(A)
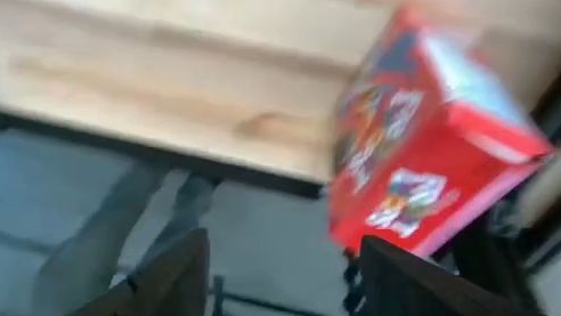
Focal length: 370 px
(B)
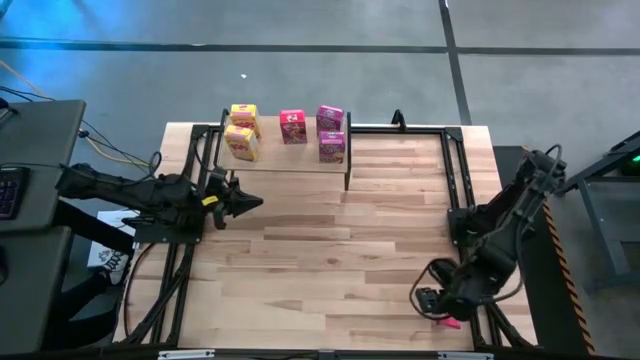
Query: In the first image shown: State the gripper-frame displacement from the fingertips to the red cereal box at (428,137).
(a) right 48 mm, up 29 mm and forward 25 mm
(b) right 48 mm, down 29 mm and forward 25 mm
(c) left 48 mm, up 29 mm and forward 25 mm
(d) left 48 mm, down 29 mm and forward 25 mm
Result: (a) right 48 mm, up 29 mm and forward 25 mm
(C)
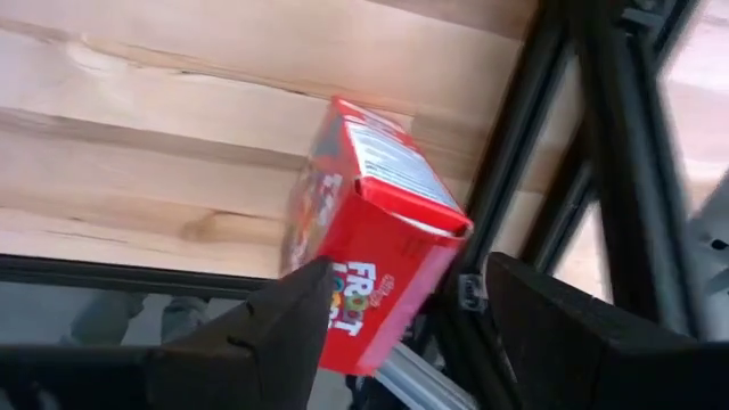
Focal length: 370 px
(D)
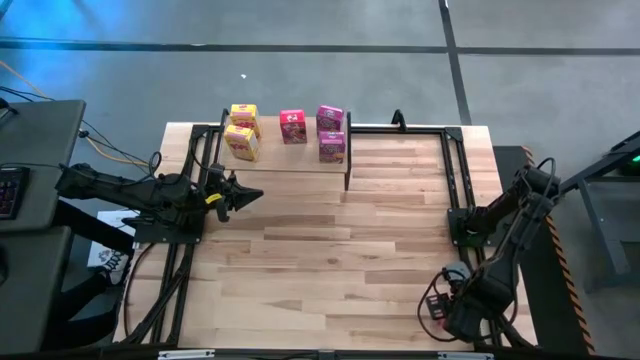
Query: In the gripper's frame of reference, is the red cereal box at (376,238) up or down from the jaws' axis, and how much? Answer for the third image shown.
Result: up 7 mm
